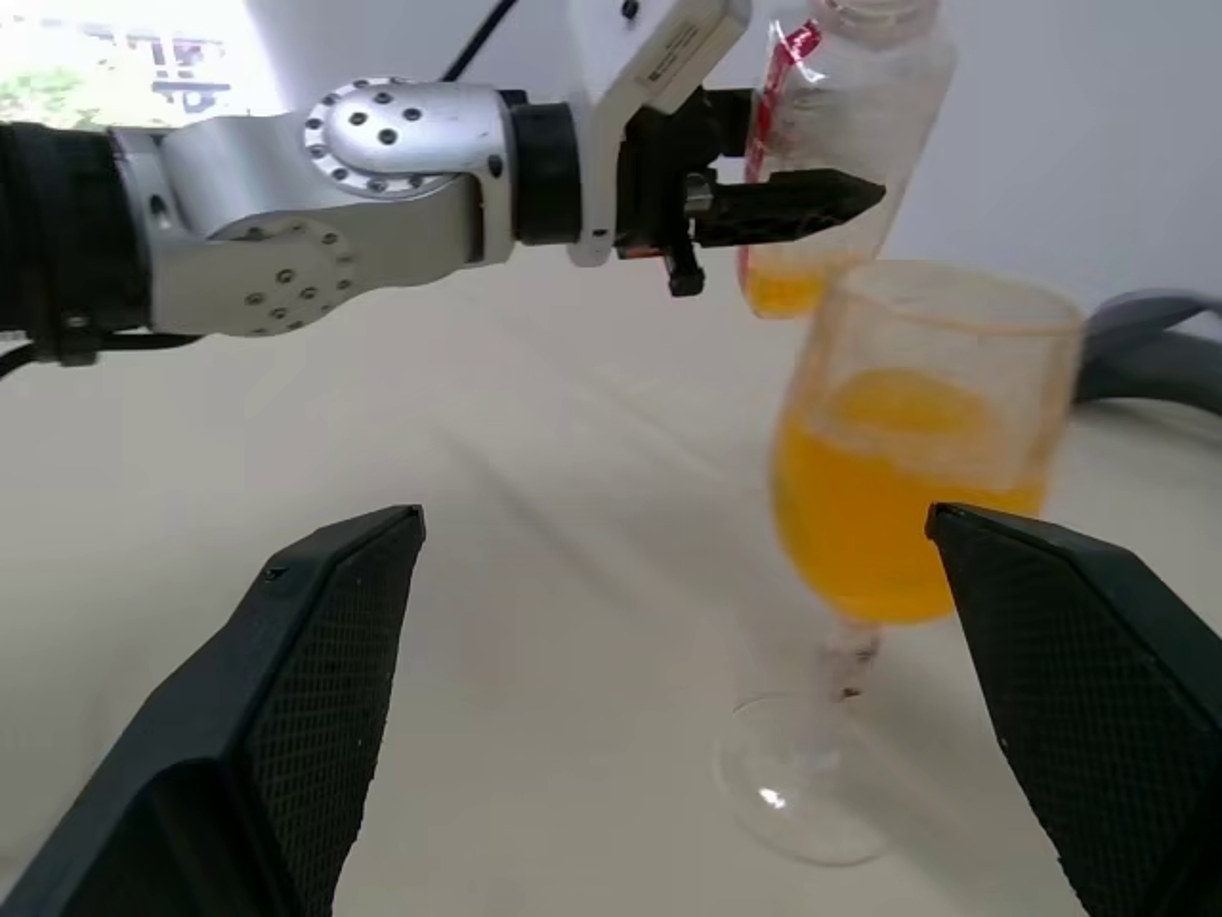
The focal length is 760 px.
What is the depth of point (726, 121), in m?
0.261
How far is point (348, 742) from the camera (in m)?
0.076
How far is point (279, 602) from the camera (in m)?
0.071
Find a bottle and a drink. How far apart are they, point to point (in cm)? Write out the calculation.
Bottle: pixel (850, 96), depth ≈ 24.0 cm
Drink: pixel (863, 463), depth ≈ 17.5 cm
Difference across the image ≈ 11.9 cm
Depth difference = 24.0 - 17.5 = 6.5 cm
Straight-line distance = √(difference across the image² + depth difference²) = √(11.9² + 6.5²) = 13.6 cm
